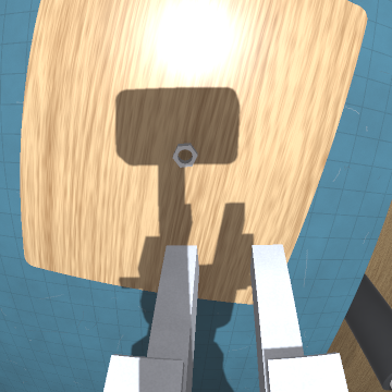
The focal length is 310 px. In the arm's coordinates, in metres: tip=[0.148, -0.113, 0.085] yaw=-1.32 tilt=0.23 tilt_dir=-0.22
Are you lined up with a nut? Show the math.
Nut: pixel (188, 161)
Where the gripper would land: (209, 176)
Gap right in the image: about -0.015 m
Gap up in the image: about 0.014 m
Image right, in the arm's axes = (cos(yaw), sin(yaw)) = (cos(-1.32), sin(-1.32)) = (0.248, -0.969)
Image up, in the arm's axes = (-sin(yaw), cos(yaw)) = (0.969, 0.248)
Move = gap right * image right + gap up * image up = -0.015 * (0.248, -0.969) + 0.014 * (0.969, 0.248) = (0.010, 0.018) m
New position = tip + move = (0.148, -0.113) + (0.010, 0.018) = (0.158, -0.095) m
Distance to move = sqrt(0.010^2 + 0.018^2) = 0.021 m
Lined up (within 0.02 m)? 0.021 >= 0.02, so no
